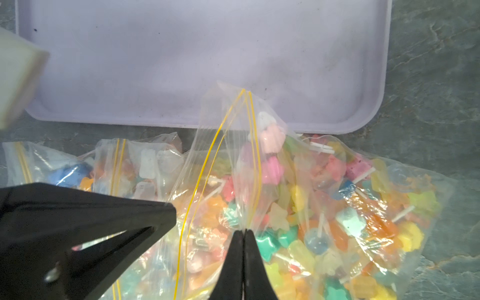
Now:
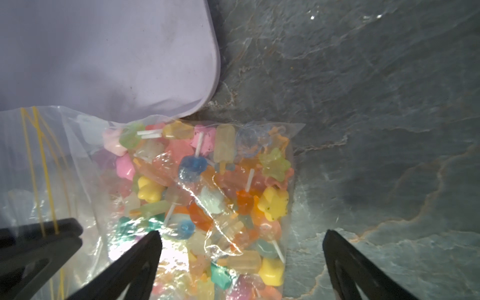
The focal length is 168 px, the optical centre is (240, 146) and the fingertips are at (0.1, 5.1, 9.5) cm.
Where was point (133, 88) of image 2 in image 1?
[268, 90]
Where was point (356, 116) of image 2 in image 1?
[457, 175]
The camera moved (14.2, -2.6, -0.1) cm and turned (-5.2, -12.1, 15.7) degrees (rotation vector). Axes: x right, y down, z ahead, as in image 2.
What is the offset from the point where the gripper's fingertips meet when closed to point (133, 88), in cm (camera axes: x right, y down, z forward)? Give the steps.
Match in image 1: (268, 90)
Lens distortion: small
With the camera's turn undone = (268, 90) rotated by (5.2, 12.1, -15.7) degrees = (287, 58)
Shift in x = 287 - 133 = 154 px
Pixels from centre = 287 - 240 = 47 px
Depth = (focal length * move right - pixels from centre * move ahead) / shift = (168 * 14.2 - 47 * (-0.1)) / 154 = (2385.6 - (-4.7)) / 154 = 2390.3 / 154 = 15.5 cm
Right of the camera ~ -9.8 cm
Down from the camera ~ -5.0 cm
From the fingertips = (right, down, depth) - fingertips = (-9.8, -5.0, 15.5) - (0.1, 5.1, 9.5) = (-9.9, -10.1, 6.0) cm
Between the fingers? no
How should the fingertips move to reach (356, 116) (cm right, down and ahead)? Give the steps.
Match in image 1: (457, 175)
Lens distortion: small
With the camera's turn undone = (457, 175) rotated by (5.2, 12.1, -15.7) degrees = (589, 77)
Shift in x = 589 - 356 = 233 px
Pixels from centre = 589 - 240 = 349 px
Depth = (focal length * move right - pixels from centre * move ahead) / shift = (168 * 14.2 - 349 * (-0.1)) / 233 = (2385.6 - (-34.9)) / 233 = 2420.5 / 233 = 10.4 cm
Right of the camera ~ 7.2 cm
Down from the camera ~ -1.7 cm
From the fingertips = (right, down, depth) - fingertips = (7.2, -1.7, 10.4) - (0.1, 5.1, 9.5) = (7.1, -6.8, 0.9) cm
Between the fingers? no
